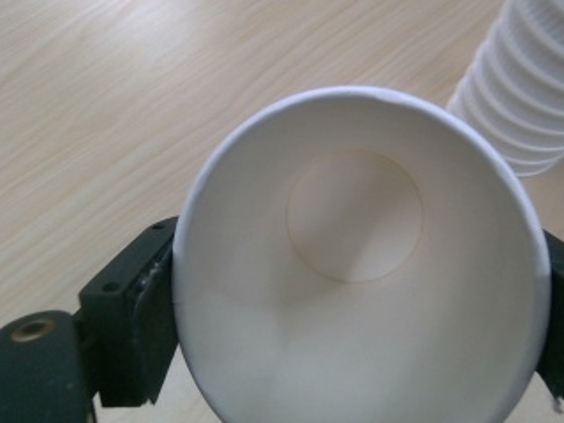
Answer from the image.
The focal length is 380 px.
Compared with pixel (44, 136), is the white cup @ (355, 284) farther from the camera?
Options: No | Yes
No

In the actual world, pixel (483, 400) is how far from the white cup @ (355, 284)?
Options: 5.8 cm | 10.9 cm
5.8 cm

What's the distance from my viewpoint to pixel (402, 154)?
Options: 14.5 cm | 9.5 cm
9.5 cm

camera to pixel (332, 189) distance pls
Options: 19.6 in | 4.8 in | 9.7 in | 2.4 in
4.8 in

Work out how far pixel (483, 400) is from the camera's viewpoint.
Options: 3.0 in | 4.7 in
3.0 in

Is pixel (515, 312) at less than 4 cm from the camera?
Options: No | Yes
No

